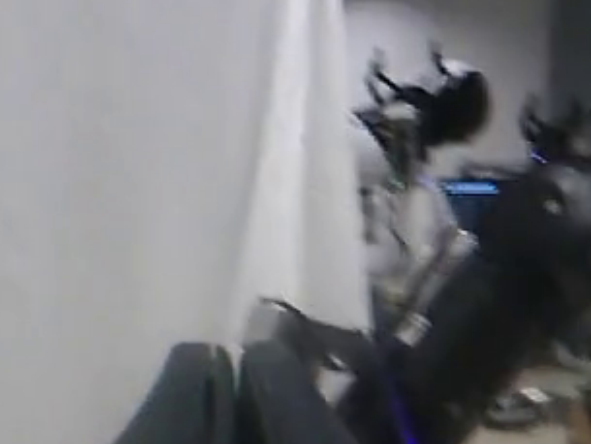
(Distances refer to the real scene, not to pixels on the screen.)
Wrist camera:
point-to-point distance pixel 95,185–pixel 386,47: 374.9 cm
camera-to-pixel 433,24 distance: 423.9 cm
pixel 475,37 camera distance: 415.2 cm
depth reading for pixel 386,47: 432.6 cm
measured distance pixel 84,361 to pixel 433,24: 374.3 cm
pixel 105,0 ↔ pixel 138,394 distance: 30.5 cm
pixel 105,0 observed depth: 68.4 cm
